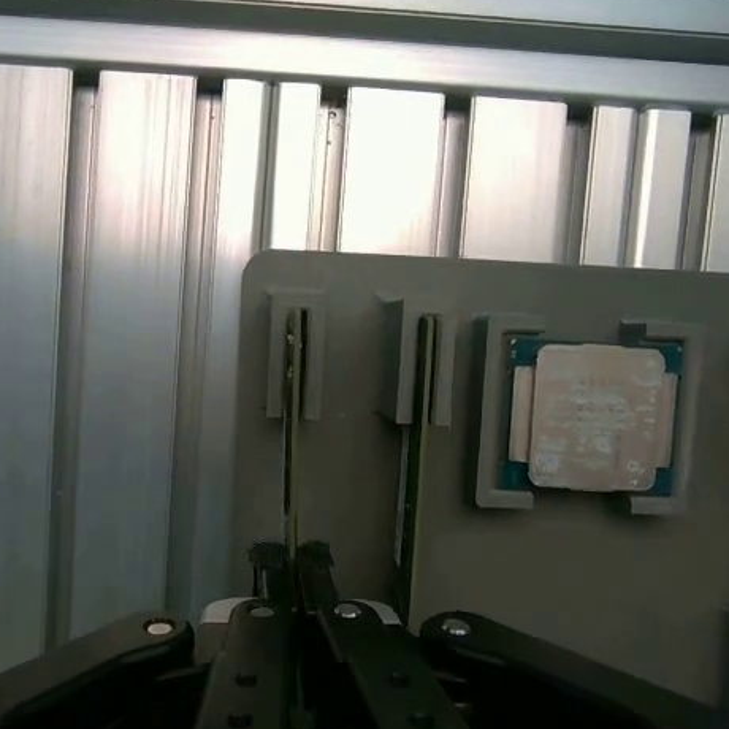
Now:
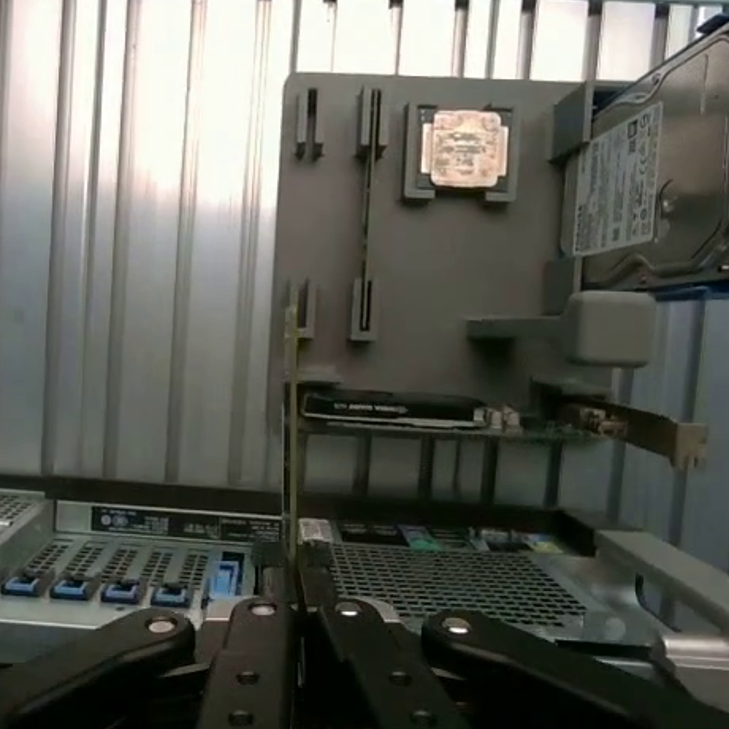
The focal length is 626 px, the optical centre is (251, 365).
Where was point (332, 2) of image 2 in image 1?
[336, 108]
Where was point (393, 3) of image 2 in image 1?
[451, 113]
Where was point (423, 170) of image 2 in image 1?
[514, 455]
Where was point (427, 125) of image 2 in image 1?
[522, 371]
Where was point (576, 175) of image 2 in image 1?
out of view
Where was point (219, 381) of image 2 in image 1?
out of view
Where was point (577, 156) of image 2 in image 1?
out of view
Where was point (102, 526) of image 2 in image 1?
out of view
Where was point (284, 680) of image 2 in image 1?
on the gripper
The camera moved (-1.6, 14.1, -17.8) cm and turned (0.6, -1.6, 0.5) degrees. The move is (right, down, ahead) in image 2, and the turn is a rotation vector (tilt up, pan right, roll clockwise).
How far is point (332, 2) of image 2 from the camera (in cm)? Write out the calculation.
Match in image 1: (336, 108)
Lens distortion: small
Without the rotation = (336, 108) rotated by (-0.6, 1.6, -0.5) degrees = (351, 114)
Parallax in y = 114 - 2 = 112 px
Pixels from centre = 114 - 365 = -251 px
Depth = (focal length · move down - pixels from centre · move ahead) / parallax = (626 · 14.1 - (-251) · (-17.8)) / 112 = (8826.6 - 4467.8) / 112 = 4358.8 / 112 = 38.9 cm
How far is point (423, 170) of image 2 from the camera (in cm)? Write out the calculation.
Match in image 1: (514, 455)
Lens distortion: small
Without the rotation = (514, 455) rotated by (-0.6, 1.6, -0.5) degrees = (536, 460)
Parallax in y = 460 - 170 = 290 px
Pixels from centre = 460 - 365 = 95 px
Depth = (focal length · move down - pixels from centre · move ahead) / parallax = (626 · 14.1 - 95 · (-17.8)) / 290 = (8826.6 - (-1691)) / 290 = 10517.6 / 290 = 36.3 cm
